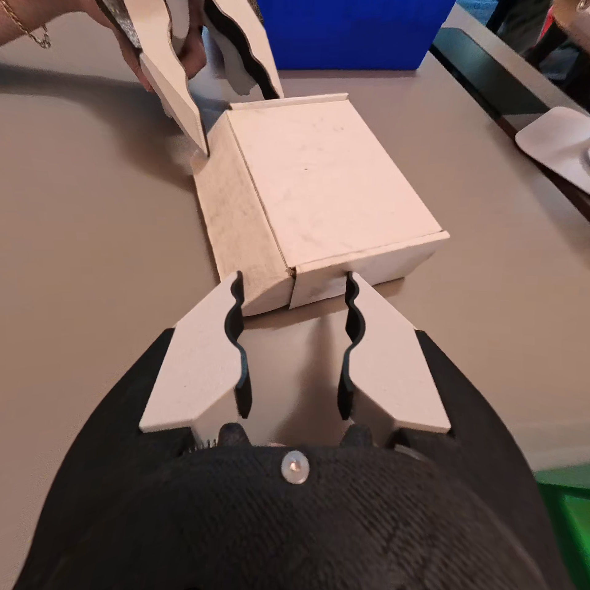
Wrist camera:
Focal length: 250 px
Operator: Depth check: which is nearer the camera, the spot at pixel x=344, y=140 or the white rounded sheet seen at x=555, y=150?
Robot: spot at pixel x=344, y=140
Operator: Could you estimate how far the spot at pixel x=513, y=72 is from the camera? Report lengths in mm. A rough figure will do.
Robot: 397
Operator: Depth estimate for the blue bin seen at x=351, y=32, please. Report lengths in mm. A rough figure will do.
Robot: 300
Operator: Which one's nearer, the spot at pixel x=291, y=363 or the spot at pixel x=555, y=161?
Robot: spot at pixel x=291, y=363
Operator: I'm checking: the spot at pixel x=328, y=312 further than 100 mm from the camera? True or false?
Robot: true
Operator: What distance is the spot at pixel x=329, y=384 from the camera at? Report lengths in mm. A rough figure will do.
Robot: 161
